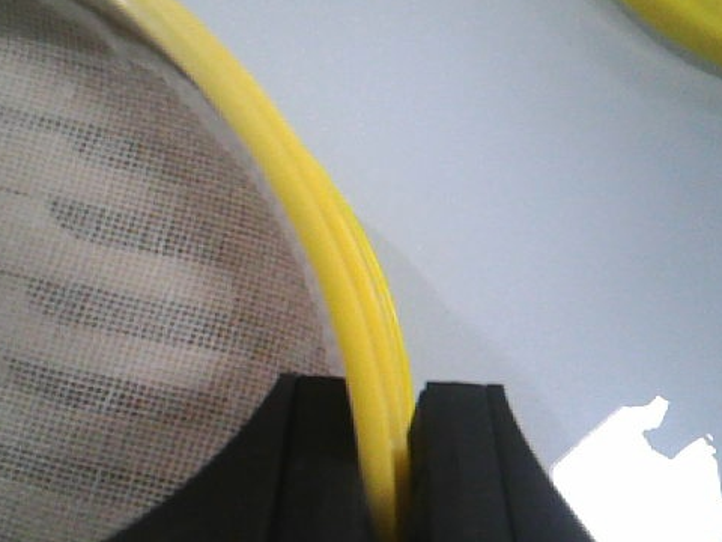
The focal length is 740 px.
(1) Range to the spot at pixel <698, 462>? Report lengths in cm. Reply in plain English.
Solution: Looking through the camera, the spot at pixel <698, 462> is about 23.5 cm away.
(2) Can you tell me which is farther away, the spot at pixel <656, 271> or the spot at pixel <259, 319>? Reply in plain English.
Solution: As for the spot at pixel <656, 271> and the spot at pixel <259, 319>, the farther away is the spot at pixel <656, 271>.
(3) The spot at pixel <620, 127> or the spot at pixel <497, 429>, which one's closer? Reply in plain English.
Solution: When the spot at pixel <497, 429> and the spot at pixel <620, 127> are compared by distance to the camera, the closer is the spot at pixel <497, 429>.
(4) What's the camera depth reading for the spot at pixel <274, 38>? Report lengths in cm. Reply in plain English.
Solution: The depth at the spot at pixel <274, 38> is 25.6 cm.
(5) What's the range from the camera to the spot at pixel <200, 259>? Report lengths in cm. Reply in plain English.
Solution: The spot at pixel <200, 259> appears at a camera distance of 15.4 cm.
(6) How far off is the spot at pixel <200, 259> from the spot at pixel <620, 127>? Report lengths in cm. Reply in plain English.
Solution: The straight-line distance between the spot at pixel <620, 127> and the spot at pixel <200, 259> is 16.9 cm.
